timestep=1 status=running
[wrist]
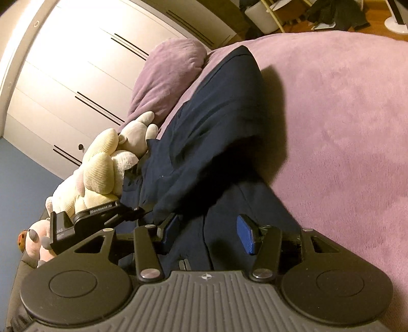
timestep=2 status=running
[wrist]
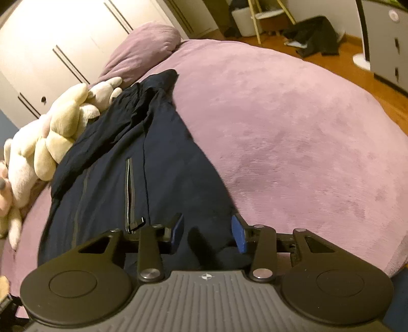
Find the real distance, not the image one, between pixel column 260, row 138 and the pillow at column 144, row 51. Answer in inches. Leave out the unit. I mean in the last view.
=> 33.4
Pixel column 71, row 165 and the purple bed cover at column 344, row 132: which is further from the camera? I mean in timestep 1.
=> pixel column 71, row 165
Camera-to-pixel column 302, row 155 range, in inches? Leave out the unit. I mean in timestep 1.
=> 5.1
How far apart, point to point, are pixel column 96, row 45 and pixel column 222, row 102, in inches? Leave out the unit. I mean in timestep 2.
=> 88.0
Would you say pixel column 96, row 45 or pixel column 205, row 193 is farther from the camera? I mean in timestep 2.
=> pixel column 96, row 45
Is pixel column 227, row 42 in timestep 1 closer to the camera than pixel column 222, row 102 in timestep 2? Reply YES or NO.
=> NO
